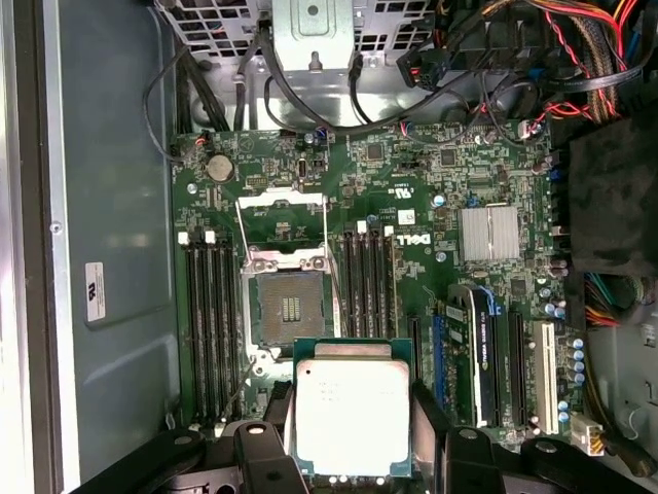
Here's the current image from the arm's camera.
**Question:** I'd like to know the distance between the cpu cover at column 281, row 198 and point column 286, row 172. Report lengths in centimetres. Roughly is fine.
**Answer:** 6 centimetres

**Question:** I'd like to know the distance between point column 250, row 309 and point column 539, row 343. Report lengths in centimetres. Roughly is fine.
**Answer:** 23 centimetres

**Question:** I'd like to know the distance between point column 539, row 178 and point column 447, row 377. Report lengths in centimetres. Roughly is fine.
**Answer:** 17 centimetres

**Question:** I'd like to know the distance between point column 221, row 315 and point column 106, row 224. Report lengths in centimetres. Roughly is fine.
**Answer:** 12 centimetres

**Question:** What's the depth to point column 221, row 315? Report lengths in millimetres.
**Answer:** 321 millimetres

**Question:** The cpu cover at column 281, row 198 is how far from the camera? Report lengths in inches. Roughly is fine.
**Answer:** 11 inches

